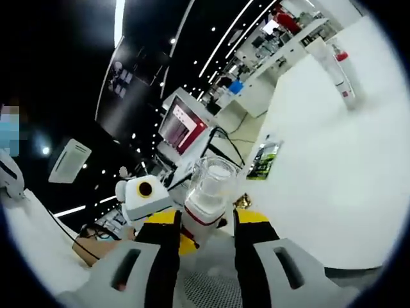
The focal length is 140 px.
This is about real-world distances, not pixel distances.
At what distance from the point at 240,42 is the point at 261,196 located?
21.037ft

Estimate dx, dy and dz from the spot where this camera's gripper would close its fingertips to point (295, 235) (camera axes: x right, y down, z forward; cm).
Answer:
(15.0, 9.6, 4.3)

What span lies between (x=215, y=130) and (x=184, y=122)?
177 mm

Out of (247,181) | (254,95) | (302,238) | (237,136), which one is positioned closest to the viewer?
(302,238)

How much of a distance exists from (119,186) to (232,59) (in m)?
6.228

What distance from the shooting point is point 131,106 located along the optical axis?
0.612 m

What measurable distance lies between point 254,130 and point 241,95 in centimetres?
80.6

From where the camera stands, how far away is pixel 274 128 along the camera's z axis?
0.505m

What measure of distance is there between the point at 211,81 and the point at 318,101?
5667 mm

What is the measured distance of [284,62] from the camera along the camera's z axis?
12.270 feet

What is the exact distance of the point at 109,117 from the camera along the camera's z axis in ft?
2.173

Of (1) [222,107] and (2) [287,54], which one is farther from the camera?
(1) [222,107]

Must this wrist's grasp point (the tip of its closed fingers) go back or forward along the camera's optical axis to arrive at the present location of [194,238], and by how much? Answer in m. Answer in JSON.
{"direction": "back", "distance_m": 0.036}

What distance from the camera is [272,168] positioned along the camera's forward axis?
0.371 metres

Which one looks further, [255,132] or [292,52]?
[255,132]

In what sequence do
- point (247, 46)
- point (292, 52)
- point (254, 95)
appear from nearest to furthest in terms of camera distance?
point (292, 52) < point (254, 95) < point (247, 46)

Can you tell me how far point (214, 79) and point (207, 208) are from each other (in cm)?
603.7

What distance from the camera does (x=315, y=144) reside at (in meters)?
0.261

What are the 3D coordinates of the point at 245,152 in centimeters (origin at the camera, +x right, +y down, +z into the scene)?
(71.8, 1.7, 239.8)

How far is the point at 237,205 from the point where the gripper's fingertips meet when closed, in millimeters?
299

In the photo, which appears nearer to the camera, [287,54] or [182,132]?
[182,132]

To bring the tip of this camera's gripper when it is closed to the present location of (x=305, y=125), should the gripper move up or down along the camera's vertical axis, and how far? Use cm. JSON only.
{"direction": "up", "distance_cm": 13.7}

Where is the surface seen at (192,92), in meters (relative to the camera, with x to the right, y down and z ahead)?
(-0.590, -2.443, 5.190)

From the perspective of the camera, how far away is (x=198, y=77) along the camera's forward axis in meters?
5.055

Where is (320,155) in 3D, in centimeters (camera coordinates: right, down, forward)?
(26.2, 0.8, 23.0)

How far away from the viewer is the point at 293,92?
0.532 m

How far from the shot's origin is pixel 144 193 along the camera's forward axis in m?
0.187
